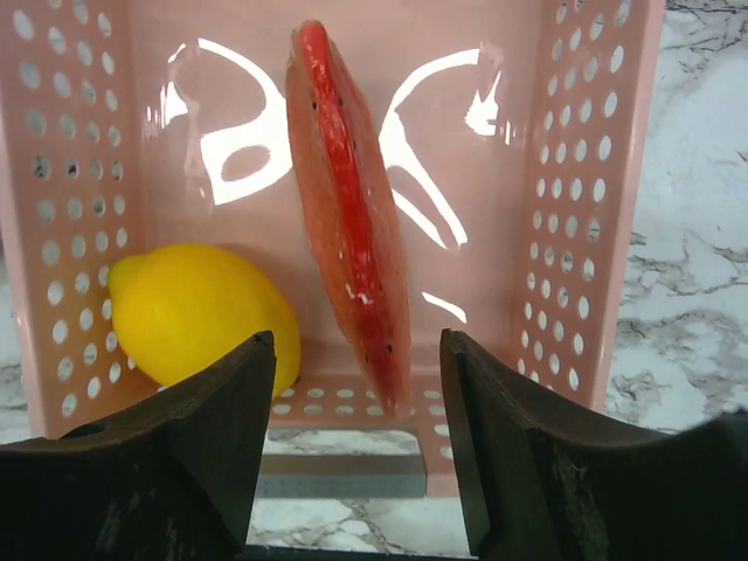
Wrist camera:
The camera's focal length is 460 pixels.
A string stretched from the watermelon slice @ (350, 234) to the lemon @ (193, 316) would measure 0.069 metres.
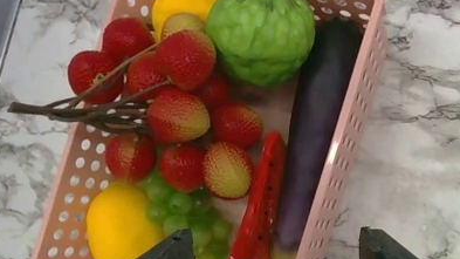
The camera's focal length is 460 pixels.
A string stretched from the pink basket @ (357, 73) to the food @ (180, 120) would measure 0.115 metres.
